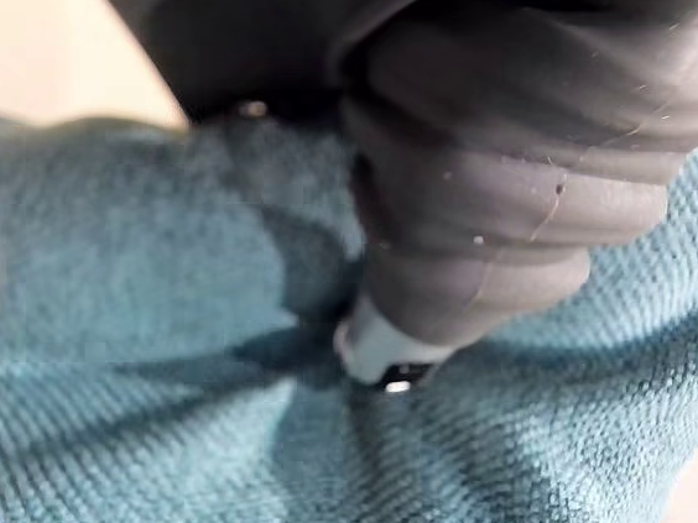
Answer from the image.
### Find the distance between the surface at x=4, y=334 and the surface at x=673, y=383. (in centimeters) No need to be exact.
Estimated: 14 cm.

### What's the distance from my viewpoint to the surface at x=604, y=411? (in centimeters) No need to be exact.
8 cm, roughly.

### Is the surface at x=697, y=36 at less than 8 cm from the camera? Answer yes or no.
yes

